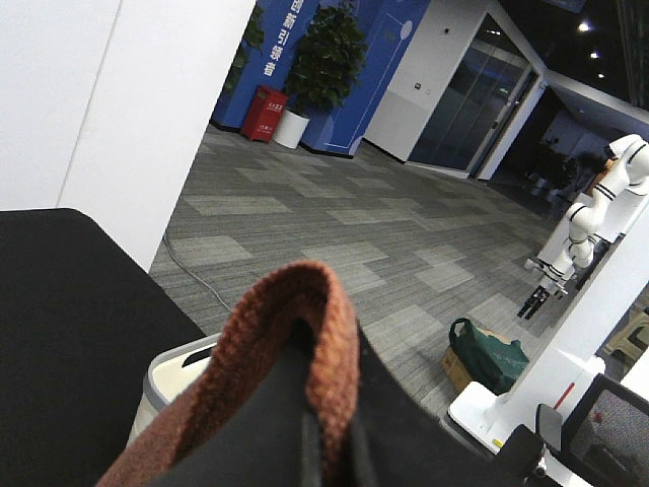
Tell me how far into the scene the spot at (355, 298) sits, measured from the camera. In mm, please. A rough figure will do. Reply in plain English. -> The depth is 3112 mm.
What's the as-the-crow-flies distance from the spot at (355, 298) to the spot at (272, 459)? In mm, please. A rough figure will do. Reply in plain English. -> Somewhere around 3088 mm.
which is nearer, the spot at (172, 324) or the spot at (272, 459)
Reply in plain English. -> Going with the spot at (272, 459).
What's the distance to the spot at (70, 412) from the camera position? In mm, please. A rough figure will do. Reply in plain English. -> About 703 mm from the camera.
